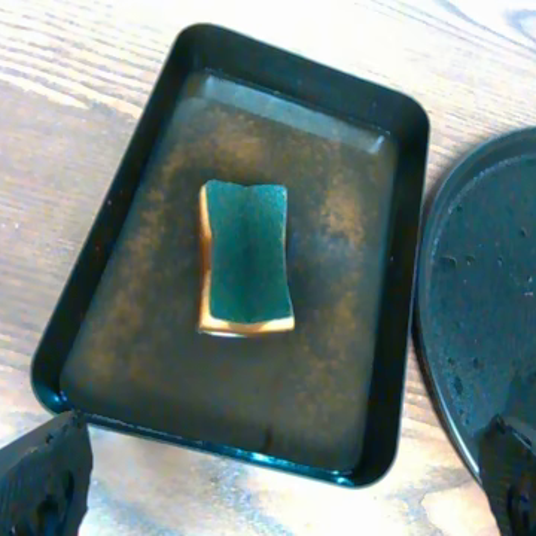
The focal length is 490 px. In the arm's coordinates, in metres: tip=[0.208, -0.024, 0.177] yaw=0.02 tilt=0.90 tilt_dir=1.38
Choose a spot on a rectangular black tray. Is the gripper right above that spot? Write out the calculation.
Rectangular black tray: pixel (280, 401)
Spot straight below the gripper: (195, 467)
Gap right in the picture: about 0.047 m
Gap up in the picture: about 0.037 m
Picture right, in the arm's axes = (cos(yaw), sin(yaw)) = (cos(0.02), sin(0.02)) = (1.000, 0.020)
Picture up, in the arm's axes = (-sin(yaw), cos(yaw)) = (-0.020, 1.000)
Move = gap right * picture right + gap up * picture up = 0.047 * (1.000, 0.020) + 0.037 * (-0.020, 1.000) = (0.046, 0.038) m
Goal = tip + move = (0.208, -0.024) + (0.046, 0.038) = (0.254, 0.014) m
Distance to move = sqrt(0.046^2 + 0.038^2) = 0.060 m
Lined up (within 0.02 m)? 0.060 >= 0.02, so no
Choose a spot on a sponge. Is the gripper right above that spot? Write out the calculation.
Sponge: pixel (244, 297)
Spot straight below the gripper: (195, 467)
Gap right in the picture: about 0.018 m
Gap up in the picture: about 0.089 m
Picture right, in the arm's axes = (cos(yaw), sin(yaw)) = (cos(0.02), sin(0.02)) = (1.000, 0.020)
Picture up, in the arm's axes = (-sin(yaw), cos(yaw)) = (-0.020, 1.000)
Move = gap right * picture right + gap up * picture up = 0.018 * (1.000, 0.020) + 0.089 * (-0.020, 1.000) = (0.016, 0.089) m
Goal = tip + move = (0.208, -0.024) + (0.016, 0.089) = (0.224, 0.065) m
Distance to move = sqrt(0.016^2 + 0.089^2) = 0.090 m
Lined up (within 0.02 m)? 0.090 >= 0.02, so no
